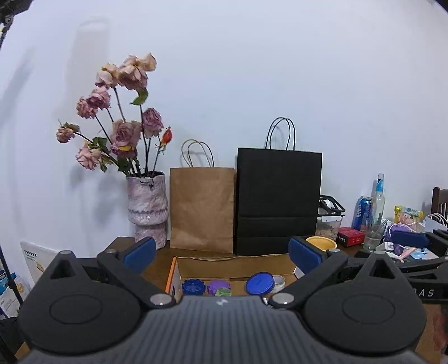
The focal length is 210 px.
Hey, how would you shift the purple cap at pixel (x=217, y=283) so it ends up where the brown paper bag at pixel (x=201, y=193) is? Use the camera's left/right, up/down and forward/back.
=> left: 2.1 inches, up: 8.0 inches, forward: 7.6 inches
To get to the blue lid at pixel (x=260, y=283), which way along the depth axis does the brown paper bag at pixel (x=201, y=193) move, closer to the camera or farther from it?
=> closer
To get to the brown paper bag at pixel (x=201, y=193), what vertical direction in the photo does the blue lid need to move in?
=> up
Is the brown paper bag at pixel (x=201, y=193) narrow enough for the robot's fingers, which open to 10 inches? Answer yes or no.
=> yes
